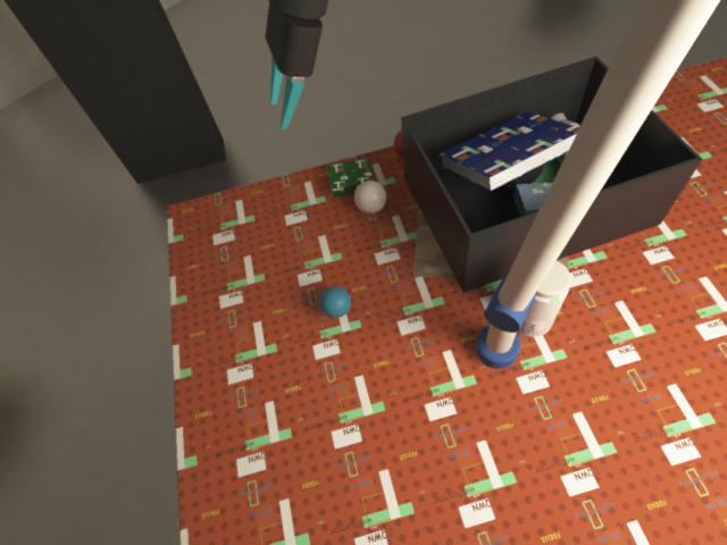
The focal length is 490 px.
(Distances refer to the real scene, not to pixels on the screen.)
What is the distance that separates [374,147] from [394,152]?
977 mm

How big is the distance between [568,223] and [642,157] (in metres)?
0.549

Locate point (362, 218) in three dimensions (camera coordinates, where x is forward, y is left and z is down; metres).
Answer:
(1.010, 0.001, -0.111)

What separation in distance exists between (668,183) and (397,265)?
47.7cm

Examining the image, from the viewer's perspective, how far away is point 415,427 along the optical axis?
30.46 inches

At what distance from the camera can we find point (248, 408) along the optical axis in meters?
0.821

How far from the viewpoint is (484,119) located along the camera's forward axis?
3.201 feet

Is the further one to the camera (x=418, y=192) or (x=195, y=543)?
(x=418, y=192)

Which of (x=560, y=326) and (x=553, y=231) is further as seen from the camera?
(x=560, y=326)

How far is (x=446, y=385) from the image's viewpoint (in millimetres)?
804

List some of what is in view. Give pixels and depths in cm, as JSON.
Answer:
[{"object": "book", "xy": [509, 150], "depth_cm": 85.8}, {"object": "ball", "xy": [335, 302], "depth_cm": 85.0}, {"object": "box", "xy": [348, 176], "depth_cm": 103.9}]

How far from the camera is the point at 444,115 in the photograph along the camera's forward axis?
3.060ft

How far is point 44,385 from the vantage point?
162.0 cm

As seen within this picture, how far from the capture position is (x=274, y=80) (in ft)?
2.021

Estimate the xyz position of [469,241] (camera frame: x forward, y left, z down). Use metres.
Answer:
(0.757, -0.164, -0.048)

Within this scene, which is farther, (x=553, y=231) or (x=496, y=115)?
(x=496, y=115)

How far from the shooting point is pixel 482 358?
803 mm

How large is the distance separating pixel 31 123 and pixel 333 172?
2122mm
